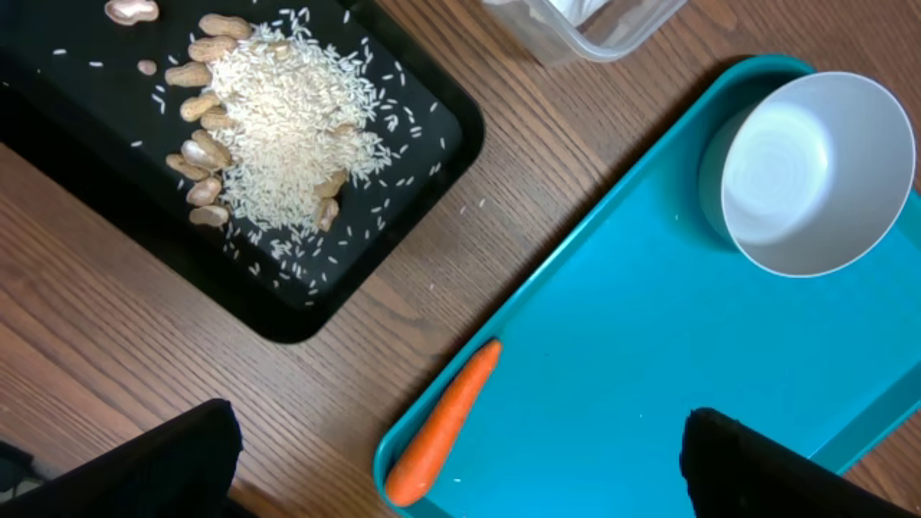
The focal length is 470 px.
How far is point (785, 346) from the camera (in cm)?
35.4
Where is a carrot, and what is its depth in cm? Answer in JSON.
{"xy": [413, 474], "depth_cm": 32.2}
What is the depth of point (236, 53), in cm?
27.1
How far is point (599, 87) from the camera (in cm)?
30.0
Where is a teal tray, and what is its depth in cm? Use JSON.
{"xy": [648, 328], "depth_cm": 34.2}
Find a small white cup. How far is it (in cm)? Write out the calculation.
Position in the image: (808, 166)
Endpoints: (764, 99), (862, 255)
Size in the image = √((862 − 764)² + (255 − 99)²) = 184 px
True size ≈ 11.5 cm
Depth = focal length × true size / size in the image = 470 × 11.5 / 184 = 29.4 cm
